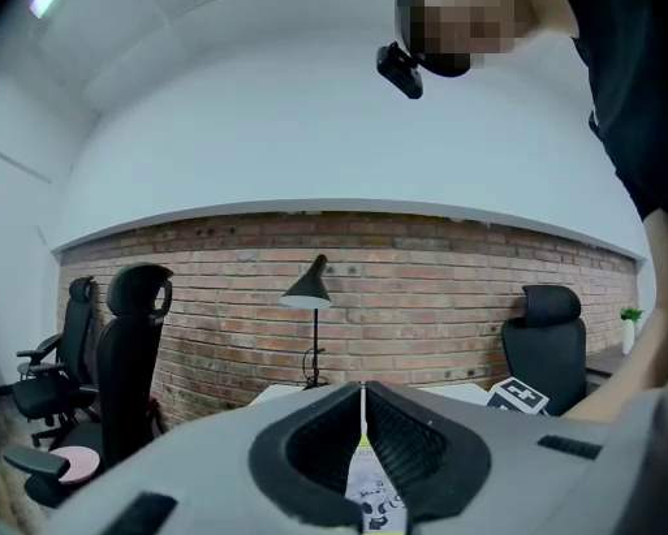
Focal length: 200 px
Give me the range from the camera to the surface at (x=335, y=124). The camera is separated from the surface at (x=335, y=124) by 73.6 cm.
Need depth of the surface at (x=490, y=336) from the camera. From the viewpoint of this photo, the surface at (x=490, y=336) is 63.5 cm away.
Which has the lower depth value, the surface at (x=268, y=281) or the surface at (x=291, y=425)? Depth-wise, of the surface at (x=268, y=281) and the surface at (x=291, y=425), the nearer is the surface at (x=291, y=425).
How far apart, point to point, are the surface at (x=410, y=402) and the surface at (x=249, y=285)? The estimated distance from the surface at (x=249, y=285) to the surface at (x=410, y=402) is 81.6 cm.
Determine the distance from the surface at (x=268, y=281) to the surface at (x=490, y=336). The Euclidean distance from the surface at (x=268, y=281) to the surface at (x=490, y=336) measures 95.4 cm.
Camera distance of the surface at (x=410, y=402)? From the lens, the surface at (x=410, y=402) is about 7.0 cm away.
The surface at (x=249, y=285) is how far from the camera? The surface at (x=249, y=285) sits 79.0 cm from the camera.
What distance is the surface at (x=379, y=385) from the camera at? The distance from the camera to the surface at (x=379, y=385) is 9.1 cm.
